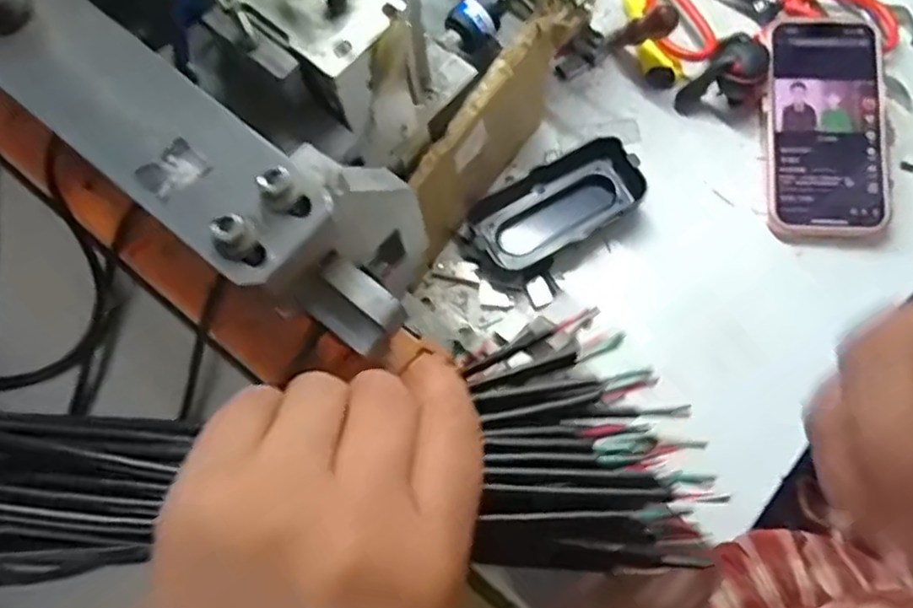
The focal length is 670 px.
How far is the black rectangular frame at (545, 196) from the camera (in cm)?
42.3
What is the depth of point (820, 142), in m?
0.433
